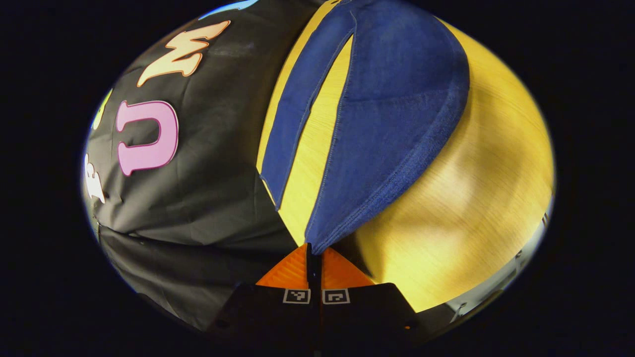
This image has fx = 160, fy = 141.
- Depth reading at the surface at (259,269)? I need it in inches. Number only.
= 23.4
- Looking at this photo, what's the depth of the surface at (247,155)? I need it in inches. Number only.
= 24.5
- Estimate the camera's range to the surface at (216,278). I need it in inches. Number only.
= 17.7
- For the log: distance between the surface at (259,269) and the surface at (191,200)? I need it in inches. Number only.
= 18.5
